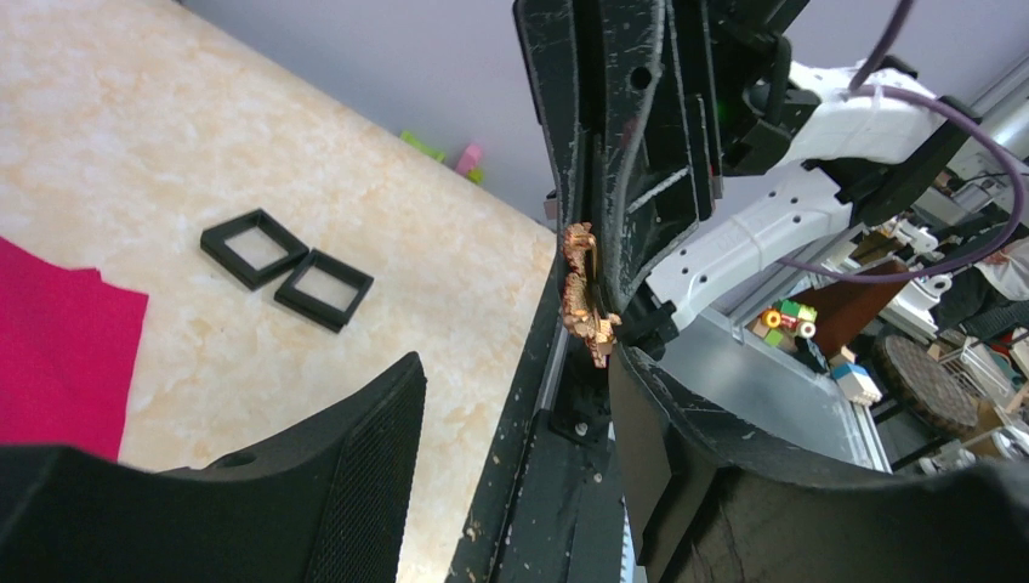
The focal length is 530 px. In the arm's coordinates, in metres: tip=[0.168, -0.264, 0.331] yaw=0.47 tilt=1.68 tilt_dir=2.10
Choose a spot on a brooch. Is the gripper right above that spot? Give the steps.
Brooch: pixel (587, 299)
Spot straight below the gripper: below the image
Offset right in the image ≈ 0.017 m
Offset up in the image ≈ 0.022 m
Image right, in the arm's axes = (cos(yaw), sin(yaw)) = (cos(0.47), sin(0.47)) = (0.892, 0.453)
Image up, in the arm's axes = (-sin(yaw), cos(yaw)) = (-0.453, 0.892)
Move = offset right × image right + offset up × image up = 0.017 × (0.892, 0.453) + 0.022 × (-0.453, 0.892) = (0.005, 0.027) m
Goal = tip + move = (0.168, -0.264) + (0.005, 0.027) = (0.173, -0.237) m
Length of the move = √(0.005² + 0.027²) = 0.027 m
Lined up (within 0.02 m)? 0.027 ≥ 0.02, so no
